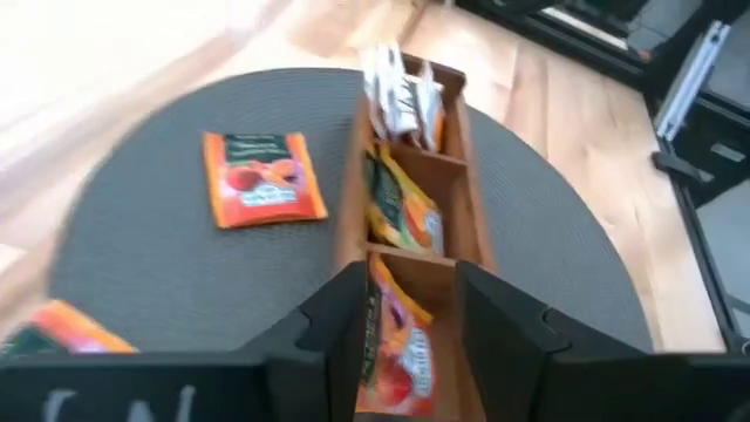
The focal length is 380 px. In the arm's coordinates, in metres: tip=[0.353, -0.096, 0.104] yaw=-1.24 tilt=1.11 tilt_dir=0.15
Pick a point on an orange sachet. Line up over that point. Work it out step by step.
Orange sachet: pixel (395, 352)
Where the gripper would land: (329, 390)
Offset right in the image ≈ 0.021 m
Offset up in the image ≈ 0.009 m
Image right, in the arm's axes = (cos(yaw), sin(yaw)) = (cos(-1.24), sin(-1.24)) = (0.325, -0.946)
Image up, in the arm's axes = (-sin(yaw), cos(yaw)) = (0.946, 0.325)
Move = offset right * image right + offset up * image up = 0.021 * (0.325, -0.946) + 0.009 * (0.946, 0.325) = (0.015, -0.017) m
Goal = tip + move = (0.353, -0.096) + (0.015, -0.017) = (0.368, -0.113) m
Distance to move = sqrt(0.015^2 + (-0.017)^2) = 0.023 m
Lined up before moving (within 0.02 m)? 0.023 >= 0.02, so no
